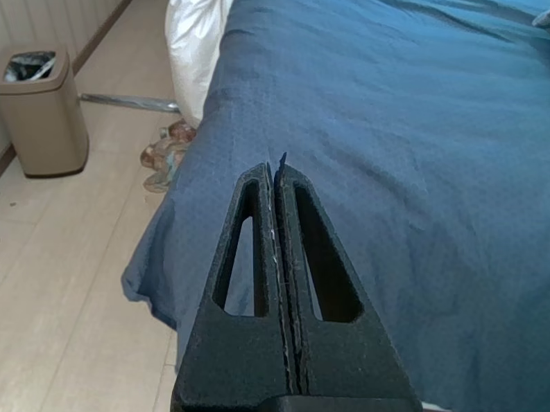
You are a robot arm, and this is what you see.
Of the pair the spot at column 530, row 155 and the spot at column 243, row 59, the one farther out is the spot at column 243, row 59.
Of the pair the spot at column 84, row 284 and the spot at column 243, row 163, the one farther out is the spot at column 84, row 284.
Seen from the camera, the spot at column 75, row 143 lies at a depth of 1305 millimeters.
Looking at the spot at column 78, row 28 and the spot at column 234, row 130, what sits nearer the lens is the spot at column 234, row 130.
